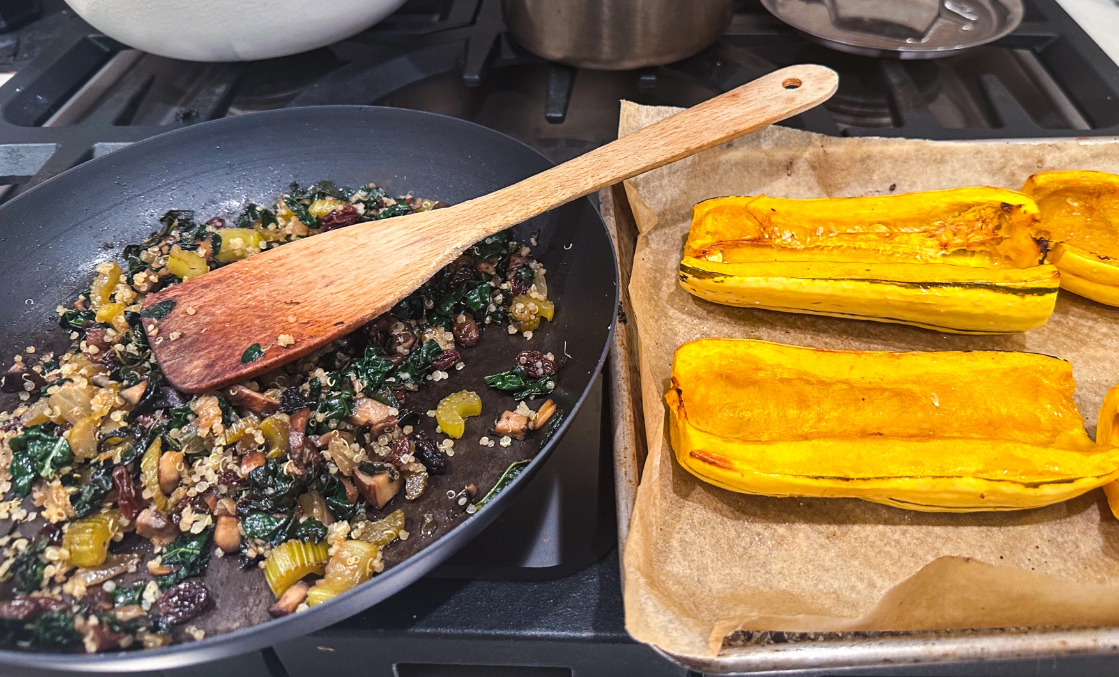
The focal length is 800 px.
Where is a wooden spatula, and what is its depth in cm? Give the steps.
Pixel: (416, 244)
Opposite edges: (153, 350), (836, 76)
Span in pixels = √((836 − 153)² + (350 − 76)²) = 736 px
Actual span ≈ 28.5 cm
Distance from the camera = focal length × actual span / span in pixels = 800 × 28.5 / 736 = 31.0 cm
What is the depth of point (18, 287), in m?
0.318
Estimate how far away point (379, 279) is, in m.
0.307
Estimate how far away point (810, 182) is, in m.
0.370
